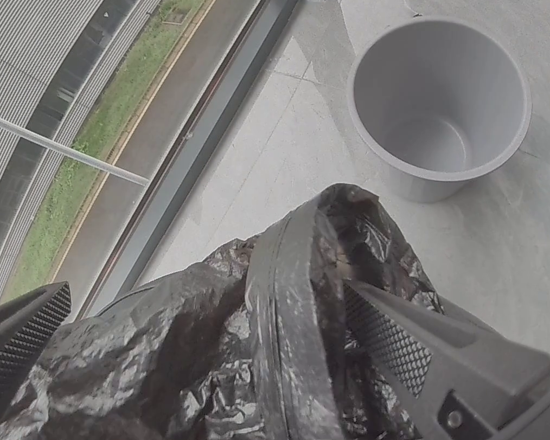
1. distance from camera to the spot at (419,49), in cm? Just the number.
35.1
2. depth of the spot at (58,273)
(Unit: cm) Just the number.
59.5
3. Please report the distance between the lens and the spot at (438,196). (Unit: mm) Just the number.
497
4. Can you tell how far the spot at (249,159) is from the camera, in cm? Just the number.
66.2
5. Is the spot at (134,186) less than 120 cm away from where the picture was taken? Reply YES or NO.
YES
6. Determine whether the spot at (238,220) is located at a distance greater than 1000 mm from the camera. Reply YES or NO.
NO
